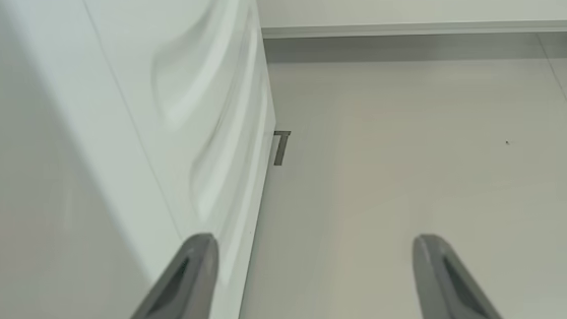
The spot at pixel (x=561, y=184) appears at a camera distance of 612 mm.
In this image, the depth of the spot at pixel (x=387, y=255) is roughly 551 mm.
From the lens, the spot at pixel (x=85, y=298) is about 319 mm away.
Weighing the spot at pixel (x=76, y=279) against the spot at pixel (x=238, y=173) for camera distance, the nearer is the spot at pixel (x=76, y=279).
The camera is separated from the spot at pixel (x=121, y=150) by 267 mm.
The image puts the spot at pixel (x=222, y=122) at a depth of 449 mm.
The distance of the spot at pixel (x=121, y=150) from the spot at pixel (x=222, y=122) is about 187 mm.
